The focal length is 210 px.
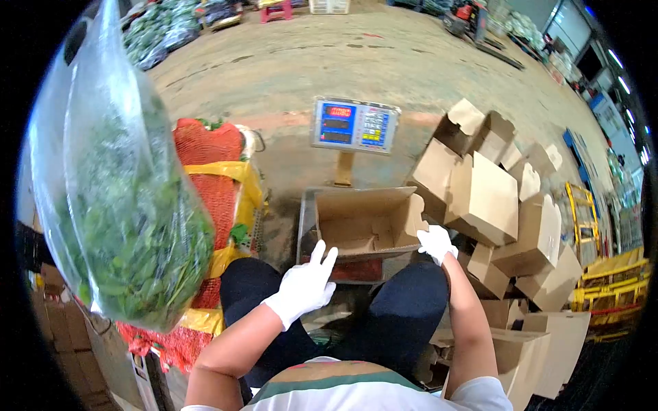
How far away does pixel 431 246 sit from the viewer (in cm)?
42.9

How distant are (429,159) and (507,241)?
1.405ft

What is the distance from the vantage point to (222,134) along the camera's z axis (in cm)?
43.1

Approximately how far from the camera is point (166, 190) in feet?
0.800

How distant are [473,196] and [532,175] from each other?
48.8 centimetres

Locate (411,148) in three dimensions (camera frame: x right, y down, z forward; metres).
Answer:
(0.353, -0.286, 0.905)

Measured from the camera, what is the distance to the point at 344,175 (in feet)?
2.542

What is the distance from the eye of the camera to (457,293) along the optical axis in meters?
0.331

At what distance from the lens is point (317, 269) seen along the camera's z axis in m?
0.367

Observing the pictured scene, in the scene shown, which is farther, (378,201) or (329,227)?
(329,227)

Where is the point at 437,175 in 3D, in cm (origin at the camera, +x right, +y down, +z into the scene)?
(38.0, -13.0, 71.7)

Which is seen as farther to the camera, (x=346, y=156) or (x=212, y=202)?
(x=346, y=156)

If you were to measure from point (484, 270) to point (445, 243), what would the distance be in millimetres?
407

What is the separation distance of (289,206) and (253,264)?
0.456 meters

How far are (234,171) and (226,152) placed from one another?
5.0 centimetres

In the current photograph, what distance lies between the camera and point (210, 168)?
408 millimetres

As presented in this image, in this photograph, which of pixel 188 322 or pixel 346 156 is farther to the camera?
pixel 346 156

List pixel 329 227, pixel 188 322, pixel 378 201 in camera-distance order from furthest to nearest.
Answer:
pixel 329 227, pixel 378 201, pixel 188 322

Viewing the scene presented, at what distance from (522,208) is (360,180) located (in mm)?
692

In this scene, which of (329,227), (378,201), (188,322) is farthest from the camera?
(329,227)

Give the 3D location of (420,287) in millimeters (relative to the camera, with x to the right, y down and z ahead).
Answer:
(199, 183, 444)

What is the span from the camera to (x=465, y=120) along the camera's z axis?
687mm

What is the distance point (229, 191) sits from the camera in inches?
16.08
